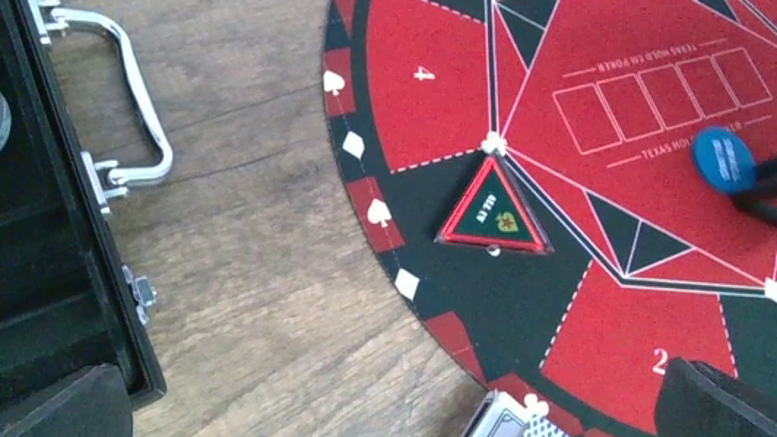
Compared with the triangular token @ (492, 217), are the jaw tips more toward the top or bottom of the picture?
bottom
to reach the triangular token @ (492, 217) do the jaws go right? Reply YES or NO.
YES
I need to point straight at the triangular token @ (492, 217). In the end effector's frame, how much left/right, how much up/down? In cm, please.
5.9 cm to the right and 8.2 cm down
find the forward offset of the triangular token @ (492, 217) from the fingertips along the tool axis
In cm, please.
22.1 cm
